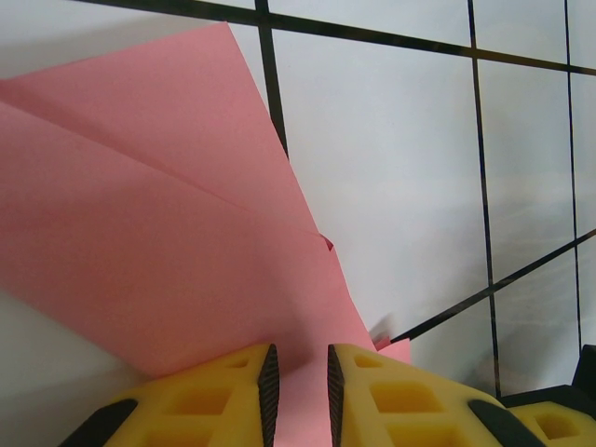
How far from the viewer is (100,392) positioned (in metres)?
0.073

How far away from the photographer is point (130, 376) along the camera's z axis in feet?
0.250

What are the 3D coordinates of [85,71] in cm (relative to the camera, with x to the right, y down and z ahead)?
(-4.1, -3.0, 7.0)

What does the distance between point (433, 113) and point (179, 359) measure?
4.58 inches

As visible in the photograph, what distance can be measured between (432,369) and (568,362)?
13.7 cm

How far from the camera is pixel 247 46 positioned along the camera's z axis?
90mm

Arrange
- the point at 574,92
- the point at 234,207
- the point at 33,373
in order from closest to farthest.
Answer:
the point at 33,373, the point at 234,207, the point at 574,92

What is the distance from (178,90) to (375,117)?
0.063 metres

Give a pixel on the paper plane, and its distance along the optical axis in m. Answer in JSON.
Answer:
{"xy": [168, 233], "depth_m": 0.078}

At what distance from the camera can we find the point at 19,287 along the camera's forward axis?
6.5 centimetres

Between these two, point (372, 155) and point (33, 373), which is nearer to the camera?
point (33, 373)

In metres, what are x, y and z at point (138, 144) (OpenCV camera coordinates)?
(-0.032, -0.017, 0.075)

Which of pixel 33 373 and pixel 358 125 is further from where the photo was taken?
pixel 358 125

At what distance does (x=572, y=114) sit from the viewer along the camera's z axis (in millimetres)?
210

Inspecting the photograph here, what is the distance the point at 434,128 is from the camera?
134 mm

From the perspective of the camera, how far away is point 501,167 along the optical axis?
164 mm

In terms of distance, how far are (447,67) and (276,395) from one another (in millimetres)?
129

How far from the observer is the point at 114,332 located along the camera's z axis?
0.073 m
